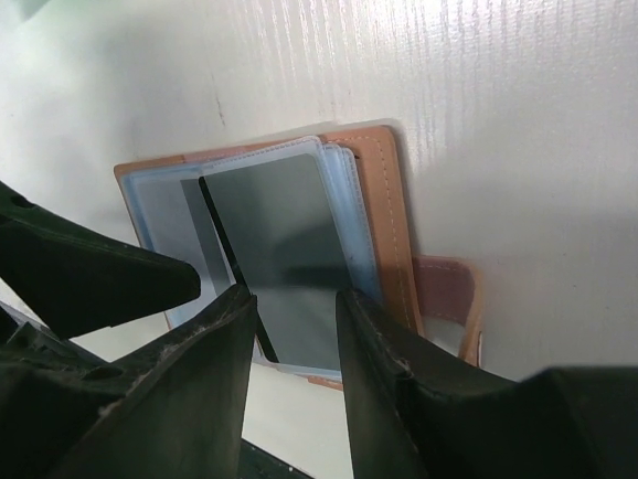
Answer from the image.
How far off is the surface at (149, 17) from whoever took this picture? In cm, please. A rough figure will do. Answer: 17 centimeters
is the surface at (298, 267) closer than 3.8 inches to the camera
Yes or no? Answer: no
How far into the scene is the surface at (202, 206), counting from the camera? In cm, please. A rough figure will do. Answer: 18 centimeters
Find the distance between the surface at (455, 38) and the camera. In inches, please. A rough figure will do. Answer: 4 inches
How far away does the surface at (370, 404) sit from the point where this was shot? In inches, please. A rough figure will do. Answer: 4 inches
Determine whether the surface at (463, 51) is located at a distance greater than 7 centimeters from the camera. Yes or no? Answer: yes
